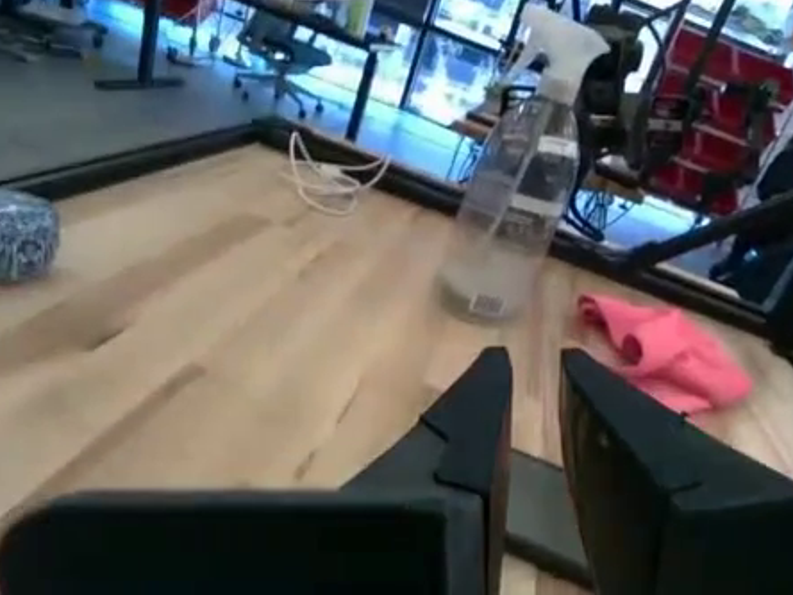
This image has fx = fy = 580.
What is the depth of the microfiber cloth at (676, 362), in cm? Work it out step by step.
True size ≈ 15.8 cm
Endpoints: (591, 295), (728, 404)
Size in the image = √((728 − 591)² + (404 − 295)²) = 175 px
Distance from the camera = focal length × true size ÷ size in the image = 580 × 15.8 ÷ 175 = 52.4 cm
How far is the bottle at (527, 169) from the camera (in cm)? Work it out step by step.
True size ≈ 8.3 cm
Endpoints: (480, 154), (574, 185)
Size in the image = √((574 − 480)² + (185 − 154)²) = 99 px
Distance from the camera = focal length × true size ÷ size in the image = 580 × 8.3 ÷ 99 = 48.6 cm
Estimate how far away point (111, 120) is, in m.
2.831
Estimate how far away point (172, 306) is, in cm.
37.7
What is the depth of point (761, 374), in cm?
58.2
